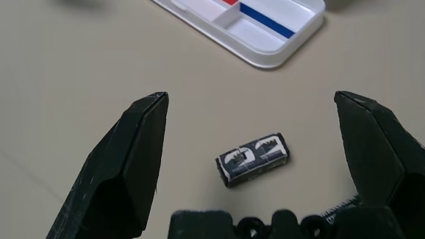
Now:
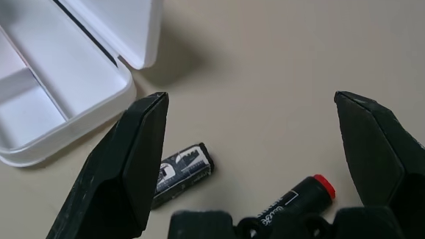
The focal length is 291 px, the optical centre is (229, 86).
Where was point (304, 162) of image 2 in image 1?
hidden
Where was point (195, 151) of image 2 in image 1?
[274, 141]
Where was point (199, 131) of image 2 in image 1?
[276, 121]
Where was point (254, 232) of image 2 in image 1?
on the gripper
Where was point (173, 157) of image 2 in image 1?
[253, 143]
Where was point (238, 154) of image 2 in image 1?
[313, 148]
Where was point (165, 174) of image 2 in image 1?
[245, 158]
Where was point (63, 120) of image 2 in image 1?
hidden
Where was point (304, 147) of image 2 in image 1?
hidden
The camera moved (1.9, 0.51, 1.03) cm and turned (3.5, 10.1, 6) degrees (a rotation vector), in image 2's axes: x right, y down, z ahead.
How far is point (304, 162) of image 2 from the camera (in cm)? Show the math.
Same point in image 1: hidden, so can't triangulate
Estimated depth ≈ 17.7 cm
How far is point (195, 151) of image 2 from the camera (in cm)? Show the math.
Same point in image 1: (274, 141)
Lens distortion: small
Without the rotation = (274, 141) rotated by (-3.5, -10.1, -6) degrees = (229, 156)
Parallax in x = 229 - 195 = 34 px
Pixels from centre = 229 - 229 = 0 px
Depth = (focal length · move right - pixels from centre · move ahead) / parallax = (291 · 1.9 - 0 · 1.03) / 34 = (552.9 - 0) / 34 = 552.9 / 34 = 16.3 cm
